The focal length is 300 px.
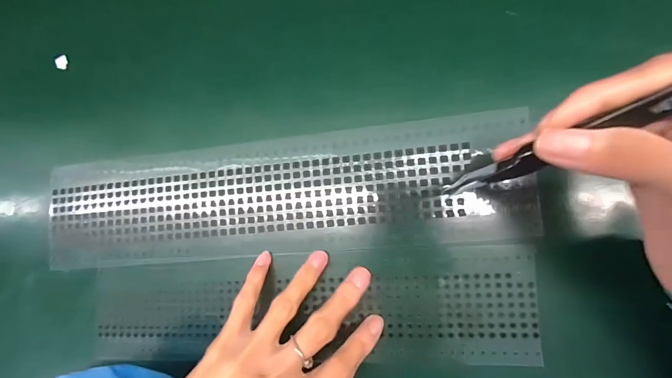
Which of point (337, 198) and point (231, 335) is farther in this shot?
point (337, 198)

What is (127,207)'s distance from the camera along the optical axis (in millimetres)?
230

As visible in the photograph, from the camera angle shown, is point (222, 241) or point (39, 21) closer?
point (222, 241)

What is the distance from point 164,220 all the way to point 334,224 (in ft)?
0.417

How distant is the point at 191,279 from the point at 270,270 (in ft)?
0.318

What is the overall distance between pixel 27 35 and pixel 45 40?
0.025 meters

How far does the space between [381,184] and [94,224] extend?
21.8 cm

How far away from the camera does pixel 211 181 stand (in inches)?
8.73

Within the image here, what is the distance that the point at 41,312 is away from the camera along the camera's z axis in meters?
0.237

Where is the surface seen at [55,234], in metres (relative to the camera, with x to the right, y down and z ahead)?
(-0.219, 0.035, 0.237)

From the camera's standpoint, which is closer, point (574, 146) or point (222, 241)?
point (574, 146)

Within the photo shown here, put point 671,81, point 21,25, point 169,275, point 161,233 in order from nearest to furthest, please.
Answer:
1. point 671,81
2. point 161,233
3. point 169,275
4. point 21,25

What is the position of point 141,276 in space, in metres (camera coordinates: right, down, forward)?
(-0.156, 0.070, 0.243)

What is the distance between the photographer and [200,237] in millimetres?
220

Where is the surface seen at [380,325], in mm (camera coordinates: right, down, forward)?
(28, 85, 190)

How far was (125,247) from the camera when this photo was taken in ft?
0.751

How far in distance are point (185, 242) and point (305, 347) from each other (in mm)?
118

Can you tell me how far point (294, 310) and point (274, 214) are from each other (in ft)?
0.218

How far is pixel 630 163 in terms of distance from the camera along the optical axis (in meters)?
0.103

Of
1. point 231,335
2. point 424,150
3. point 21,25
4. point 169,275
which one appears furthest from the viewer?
point 21,25

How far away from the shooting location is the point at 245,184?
0.713ft

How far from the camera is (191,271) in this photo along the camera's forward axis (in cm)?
26.2

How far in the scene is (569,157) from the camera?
113mm
